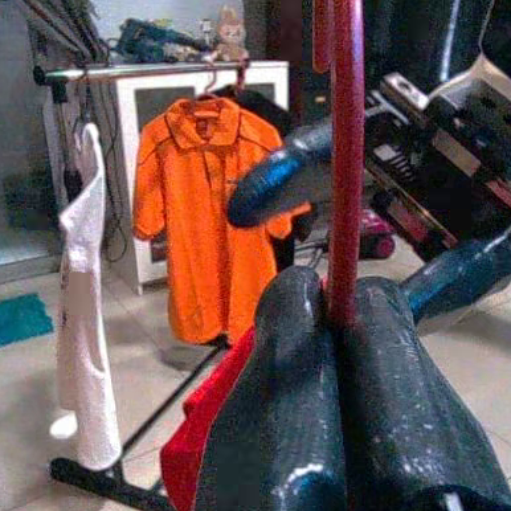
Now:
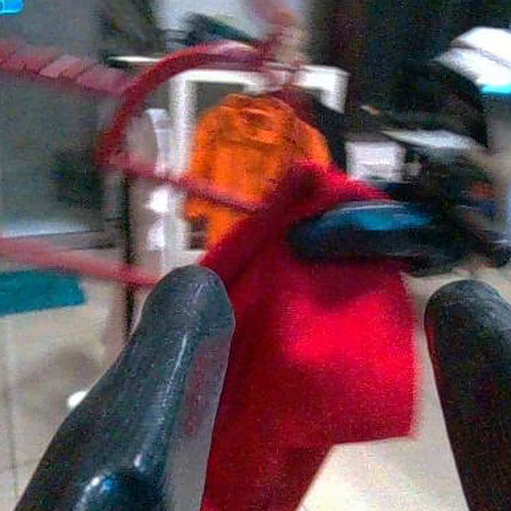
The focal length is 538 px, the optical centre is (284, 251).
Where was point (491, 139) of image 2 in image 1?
moved
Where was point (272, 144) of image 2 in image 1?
[228, 146]
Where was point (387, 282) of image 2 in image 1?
moved
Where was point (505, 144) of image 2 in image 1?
moved
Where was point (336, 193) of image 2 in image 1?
moved
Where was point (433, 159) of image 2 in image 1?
moved
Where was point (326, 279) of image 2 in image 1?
moved
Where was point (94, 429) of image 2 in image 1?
on the gripper
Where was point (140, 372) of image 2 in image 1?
on the gripper
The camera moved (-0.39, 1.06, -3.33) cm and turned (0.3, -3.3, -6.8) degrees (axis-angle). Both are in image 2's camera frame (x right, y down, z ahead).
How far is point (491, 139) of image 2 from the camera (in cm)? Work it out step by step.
In image 1: it moved, so can't triangulate
Estimated depth ≈ 23.8 cm
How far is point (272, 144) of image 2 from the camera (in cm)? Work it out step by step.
In image 1: (228, 146)
Lens distortion: small
Corrected for the turn = (228, 146) rotated by (-0.3, 3.3, 6.8) degrees = (272, 145)
Shift in y = 145 - 144 = 1 px, too small to triangulate
Estimated depth ≈ 128.7 cm
